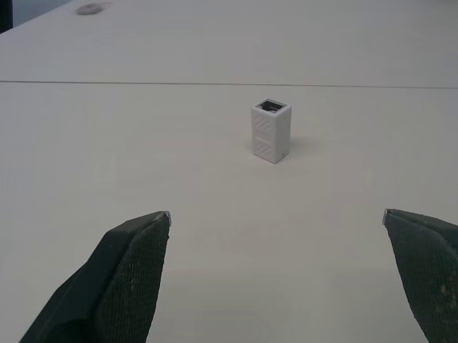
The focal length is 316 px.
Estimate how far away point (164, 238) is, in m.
0.097
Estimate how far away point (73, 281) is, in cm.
6.4
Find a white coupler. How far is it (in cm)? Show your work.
Position in the image: (271, 130)
Endpoints: (271, 99), (271, 162)
Size in the image = 162 - 99 = 63 px
Physical size ≈ 4.3 cm
Depth = focal length * physical size / size in the image = 316 * 4.3 / 63 = 21.6 cm
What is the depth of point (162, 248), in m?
0.095
